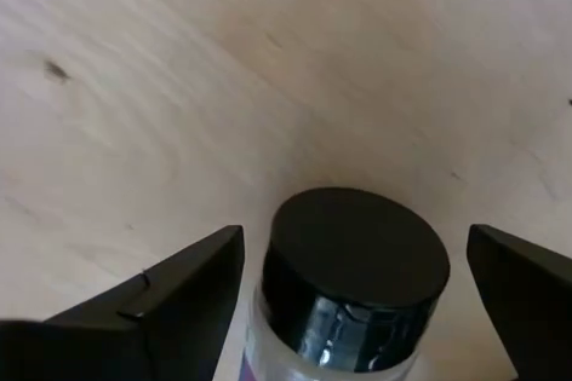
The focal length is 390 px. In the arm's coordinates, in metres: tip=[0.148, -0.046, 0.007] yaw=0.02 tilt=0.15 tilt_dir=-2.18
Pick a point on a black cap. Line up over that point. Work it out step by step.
Black cap: pixel (356, 263)
Going straight down, the gripper lands at: (354, 239)
Gap right in the image ≈ 0.000 m
Gap up in the image ≈ 0.006 m (measured in the arm's xy plane; from this camera angle, the point appears below the landing spot)
Image right, in the arm's axes = (cos(yaw), sin(yaw)) = (cos(0.02), sin(0.02)) = (1.000, 0.020)
Image up, in the arm's axes = (-sin(yaw), cos(yaw)) = (-0.020, 1.000)
Move = gap right × image right + gap up × image up = 0.000 × (1.000, 0.020) + 0.006 × (-0.020, 1.000) = (0.000, 0.006) m
Goal = tip + move = (0.148, -0.046) + (0.000, 0.006) = (0.148, -0.040) m
Distance to move = √(0.000² + 0.006²) = 0.006 m
Lined up before the move (within 0.02 m)? 0.006 < 0.02, so yes
